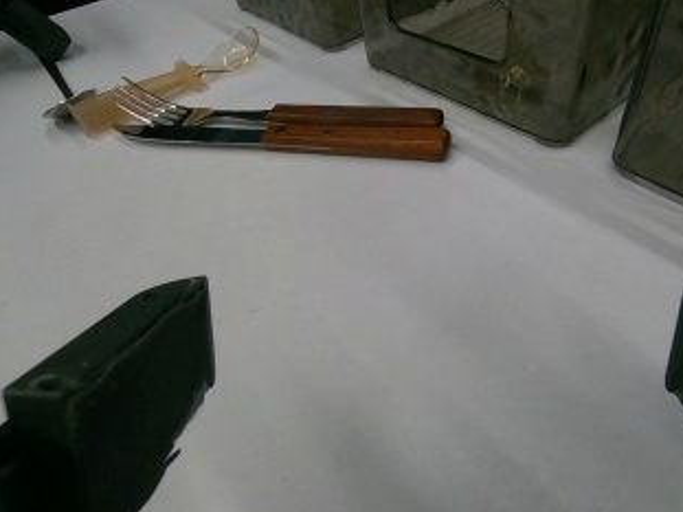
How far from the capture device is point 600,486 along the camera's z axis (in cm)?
12.0

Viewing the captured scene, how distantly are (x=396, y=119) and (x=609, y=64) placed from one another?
10.0 cm

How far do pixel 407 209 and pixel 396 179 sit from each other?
0.022 m

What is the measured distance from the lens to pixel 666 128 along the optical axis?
0.170 meters

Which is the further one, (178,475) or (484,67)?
(484,67)

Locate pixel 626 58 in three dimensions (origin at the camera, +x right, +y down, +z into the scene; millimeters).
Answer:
(132, -91, 207)

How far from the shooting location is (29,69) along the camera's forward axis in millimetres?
405

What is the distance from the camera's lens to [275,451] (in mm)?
148

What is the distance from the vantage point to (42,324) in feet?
0.675

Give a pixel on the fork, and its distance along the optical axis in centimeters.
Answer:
(157, 102), 31.0 centimeters

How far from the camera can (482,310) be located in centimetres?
16.5

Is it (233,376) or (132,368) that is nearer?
(132,368)

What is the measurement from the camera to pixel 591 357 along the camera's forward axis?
0.144 m

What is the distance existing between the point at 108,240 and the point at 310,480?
0.155 m

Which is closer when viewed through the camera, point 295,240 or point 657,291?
point 657,291

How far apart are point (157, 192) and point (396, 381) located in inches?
6.55

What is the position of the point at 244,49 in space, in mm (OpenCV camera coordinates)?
(-70, -151, 358)

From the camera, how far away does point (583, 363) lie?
14.4 centimetres
